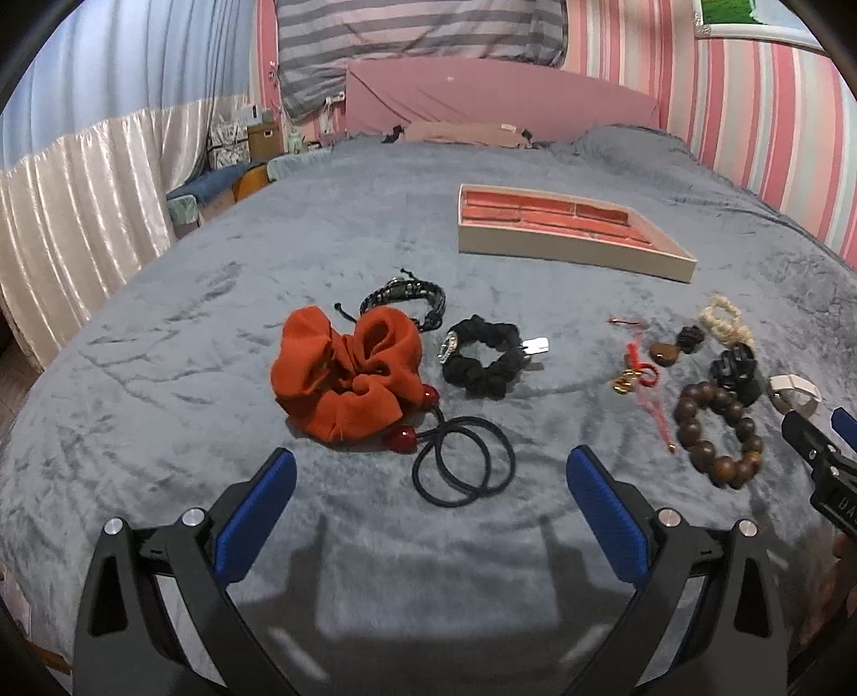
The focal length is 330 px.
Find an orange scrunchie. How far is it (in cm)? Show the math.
Location: (340, 387)
Edge pixels: (270, 374), (418, 374)
Span in pixels = 418 - 270 = 148 px
Actual span ≈ 8.0 cm
Depth = focal length * actual span / span in pixels = 330 * 8.0 / 148 = 17.8 cm
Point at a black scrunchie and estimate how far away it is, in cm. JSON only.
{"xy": [462, 370], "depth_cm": 21.0}
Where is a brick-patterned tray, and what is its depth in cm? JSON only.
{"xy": [576, 228], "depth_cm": 46.5}
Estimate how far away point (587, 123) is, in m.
1.462
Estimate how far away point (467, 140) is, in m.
1.385
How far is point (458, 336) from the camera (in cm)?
23.4
